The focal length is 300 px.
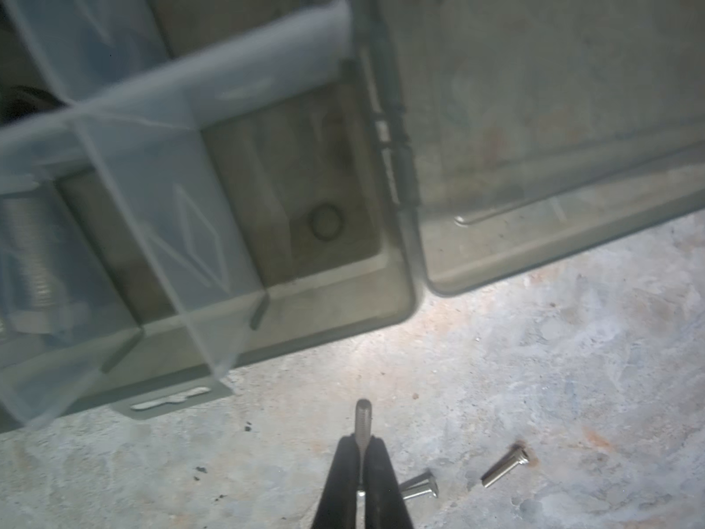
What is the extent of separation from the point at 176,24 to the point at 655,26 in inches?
6.74

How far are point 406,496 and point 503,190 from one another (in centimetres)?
18.8

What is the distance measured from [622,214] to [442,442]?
14.7 centimetres

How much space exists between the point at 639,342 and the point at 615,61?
13.1 cm

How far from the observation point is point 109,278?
5.41 inches

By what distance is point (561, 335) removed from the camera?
15.3cm

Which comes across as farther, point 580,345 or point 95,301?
point 580,345

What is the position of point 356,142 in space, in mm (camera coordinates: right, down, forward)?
(2, -45, 121)

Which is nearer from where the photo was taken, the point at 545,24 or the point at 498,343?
the point at 545,24

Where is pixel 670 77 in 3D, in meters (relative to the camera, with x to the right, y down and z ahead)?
(0.122, -0.067, 0.114)

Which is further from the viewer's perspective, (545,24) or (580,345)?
(580,345)

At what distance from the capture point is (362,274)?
0.141 m

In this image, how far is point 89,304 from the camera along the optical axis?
0.126 m

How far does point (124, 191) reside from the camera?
2.93 inches

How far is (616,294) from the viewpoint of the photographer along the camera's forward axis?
145mm

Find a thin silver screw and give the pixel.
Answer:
(362,412)

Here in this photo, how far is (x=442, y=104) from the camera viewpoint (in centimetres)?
11.6

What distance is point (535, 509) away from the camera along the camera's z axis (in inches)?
7.82
